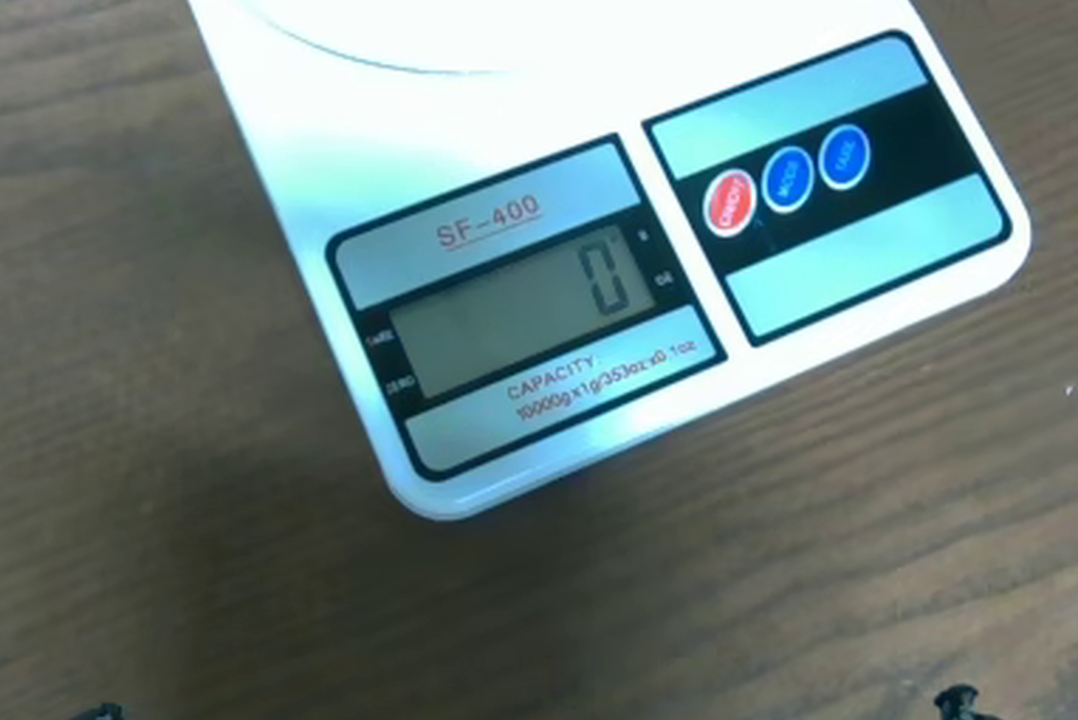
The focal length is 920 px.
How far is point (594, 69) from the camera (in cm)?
20.1
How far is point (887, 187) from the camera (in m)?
0.201
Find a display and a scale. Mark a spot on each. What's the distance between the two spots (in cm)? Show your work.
Display: pixel (475, 328), depth ≈ 18.7 cm
Scale: pixel (633, 173), depth ≈ 19.7 cm
Offset in the image plane ≈ 4.8 cm
Depth offset = 19.7 - 18.7 = 1.0 cm
Total distance = sqrt(offset in the image plane^2 + depth offset^2) = sqrt(4.8^2 + 1.0^2) = 4.9 cm
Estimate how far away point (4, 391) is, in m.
0.199
